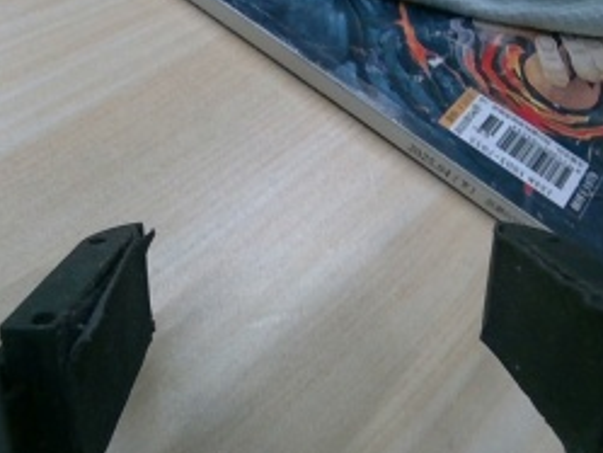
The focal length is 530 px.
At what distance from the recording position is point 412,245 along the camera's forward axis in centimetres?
13.6

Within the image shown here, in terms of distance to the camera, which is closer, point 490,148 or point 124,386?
point 124,386

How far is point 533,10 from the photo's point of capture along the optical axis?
0.166 m

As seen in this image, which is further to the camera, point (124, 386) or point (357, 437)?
point (357, 437)

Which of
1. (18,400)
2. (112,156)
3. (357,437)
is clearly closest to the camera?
(18,400)

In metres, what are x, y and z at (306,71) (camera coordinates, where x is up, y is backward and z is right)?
(0.045, -0.151, 0.001)

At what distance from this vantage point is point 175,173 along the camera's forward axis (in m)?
0.134

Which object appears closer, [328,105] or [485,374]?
[485,374]

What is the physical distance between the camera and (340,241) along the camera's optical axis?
13.3cm

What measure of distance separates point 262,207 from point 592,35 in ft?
0.410

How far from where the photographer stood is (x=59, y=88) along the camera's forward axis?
14.0cm

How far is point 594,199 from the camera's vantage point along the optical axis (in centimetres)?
14.2

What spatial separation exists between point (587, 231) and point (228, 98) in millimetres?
101

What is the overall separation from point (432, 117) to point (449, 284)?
0.152 feet

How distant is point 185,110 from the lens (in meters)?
0.144

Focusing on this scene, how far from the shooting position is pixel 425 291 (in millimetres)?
130

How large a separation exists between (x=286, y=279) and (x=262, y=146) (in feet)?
0.127

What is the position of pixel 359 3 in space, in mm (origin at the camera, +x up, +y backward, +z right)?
(70, -163, 18)

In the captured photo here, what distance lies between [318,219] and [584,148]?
0.260 ft

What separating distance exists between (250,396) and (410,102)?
3.49 inches

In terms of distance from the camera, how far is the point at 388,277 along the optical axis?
13.1 cm

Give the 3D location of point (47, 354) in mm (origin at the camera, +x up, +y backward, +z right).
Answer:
(-15, -62, -30)

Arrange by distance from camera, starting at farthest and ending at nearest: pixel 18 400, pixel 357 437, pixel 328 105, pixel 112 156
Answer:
pixel 328 105 > pixel 112 156 > pixel 357 437 > pixel 18 400
